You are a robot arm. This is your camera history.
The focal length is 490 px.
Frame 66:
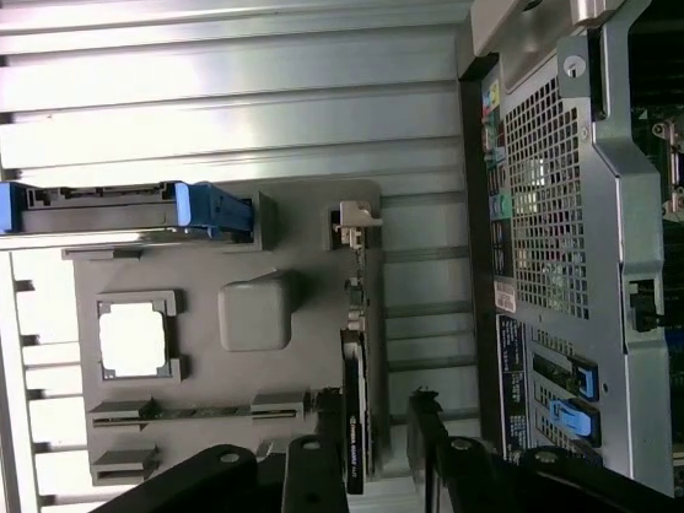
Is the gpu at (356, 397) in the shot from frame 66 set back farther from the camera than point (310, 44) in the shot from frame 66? no
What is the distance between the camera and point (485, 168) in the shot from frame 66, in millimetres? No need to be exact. 327
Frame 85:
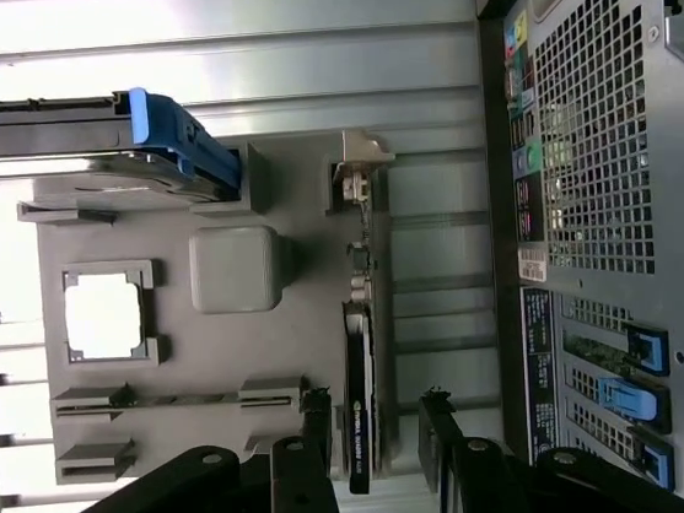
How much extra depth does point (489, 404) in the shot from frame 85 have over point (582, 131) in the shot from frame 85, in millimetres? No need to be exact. 97
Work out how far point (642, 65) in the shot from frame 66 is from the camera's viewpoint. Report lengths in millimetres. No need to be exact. 323
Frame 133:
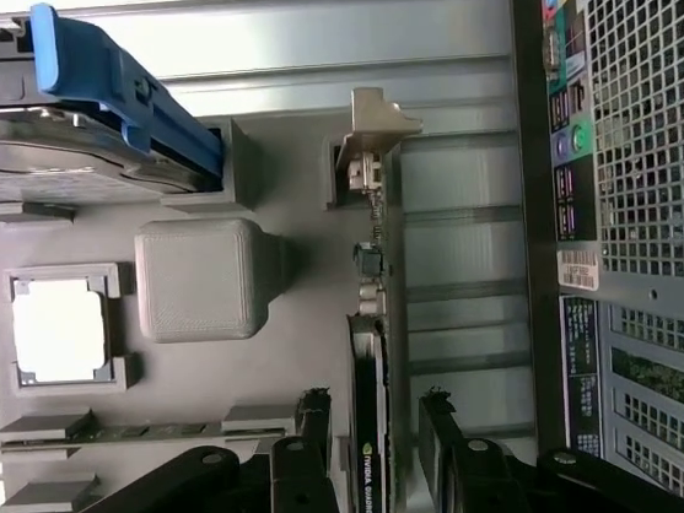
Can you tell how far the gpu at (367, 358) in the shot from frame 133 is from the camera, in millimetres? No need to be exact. 178
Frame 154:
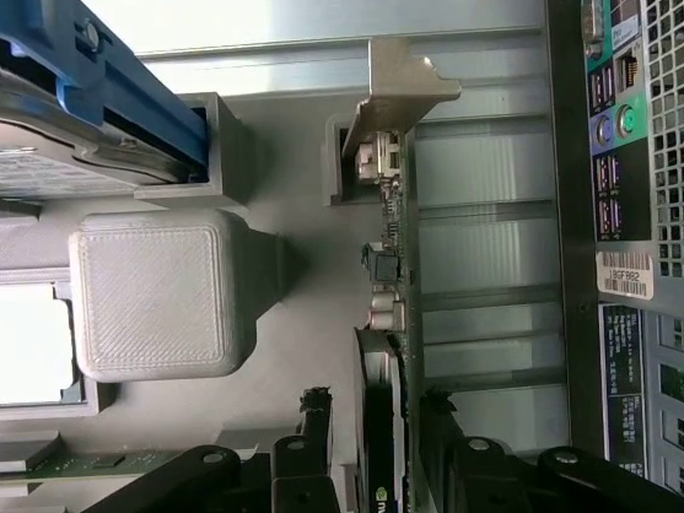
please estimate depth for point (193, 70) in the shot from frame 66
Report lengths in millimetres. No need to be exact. 347
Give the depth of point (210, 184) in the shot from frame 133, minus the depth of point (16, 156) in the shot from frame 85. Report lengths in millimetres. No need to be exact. 63
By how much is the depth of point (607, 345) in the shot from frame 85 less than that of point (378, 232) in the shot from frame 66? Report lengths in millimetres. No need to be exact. 108
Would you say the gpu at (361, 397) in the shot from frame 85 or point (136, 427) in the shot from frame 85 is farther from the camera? point (136, 427) in the shot from frame 85
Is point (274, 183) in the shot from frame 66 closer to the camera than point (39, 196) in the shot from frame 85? no
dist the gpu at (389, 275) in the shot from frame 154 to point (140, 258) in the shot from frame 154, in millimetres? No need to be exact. 85
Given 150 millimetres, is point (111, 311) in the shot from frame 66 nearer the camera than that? no
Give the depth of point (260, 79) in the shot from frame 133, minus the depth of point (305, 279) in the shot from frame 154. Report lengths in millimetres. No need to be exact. 36
